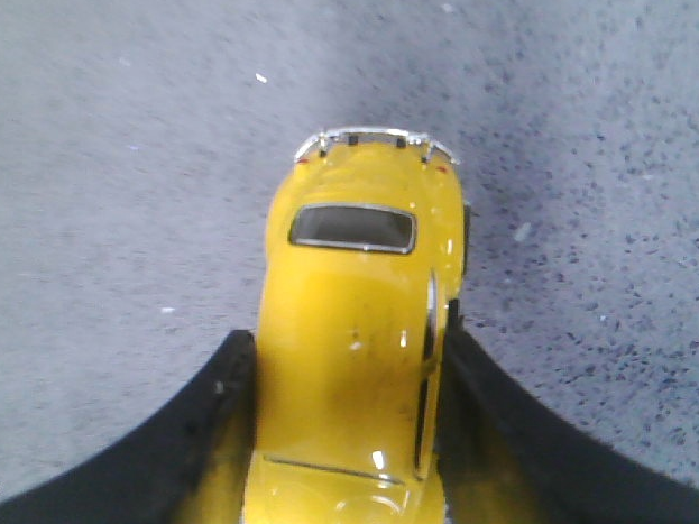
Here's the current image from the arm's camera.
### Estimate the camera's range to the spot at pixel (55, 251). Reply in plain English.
Measured from the camera, the spot at pixel (55, 251) is 303mm away.

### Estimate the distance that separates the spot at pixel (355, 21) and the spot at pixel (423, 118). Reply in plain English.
As the crow flies, the spot at pixel (355, 21) to the spot at pixel (423, 118) is 51mm.

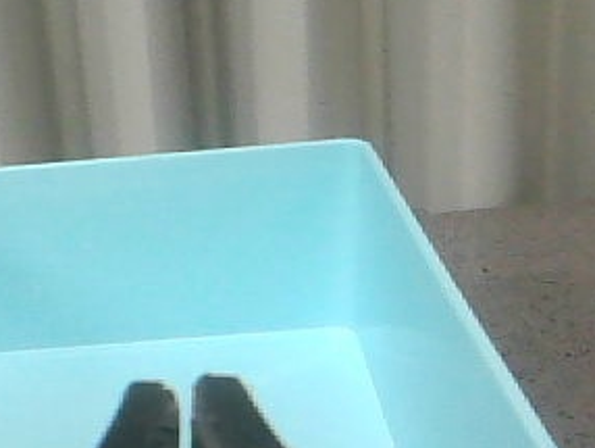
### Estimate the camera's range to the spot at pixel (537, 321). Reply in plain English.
Measured from the camera, the spot at pixel (537, 321) is 562mm away.

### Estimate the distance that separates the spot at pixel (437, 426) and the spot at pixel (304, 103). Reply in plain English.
As the crow flies, the spot at pixel (437, 426) to the spot at pixel (304, 103) is 331mm.

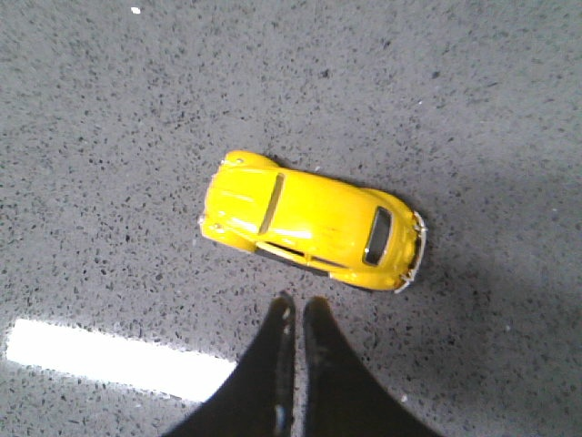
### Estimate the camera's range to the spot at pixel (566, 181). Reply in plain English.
Measured from the camera, the spot at pixel (566, 181) is 228mm away.

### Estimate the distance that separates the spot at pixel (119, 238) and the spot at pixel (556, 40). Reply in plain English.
As the crow flies, the spot at pixel (119, 238) to the spot at pixel (556, 40) is 259mm.

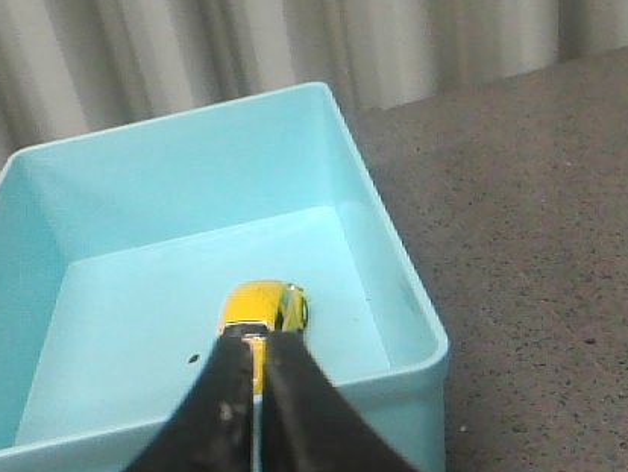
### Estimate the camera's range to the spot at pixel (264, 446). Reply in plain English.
Measured from the camera, the spot at pixel (264, 446) is 102mm away.

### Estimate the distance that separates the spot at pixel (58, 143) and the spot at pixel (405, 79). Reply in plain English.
As the crow flies, the spot at pixel (58, 143) to the spot at pixel (405, 79) is 343mm.

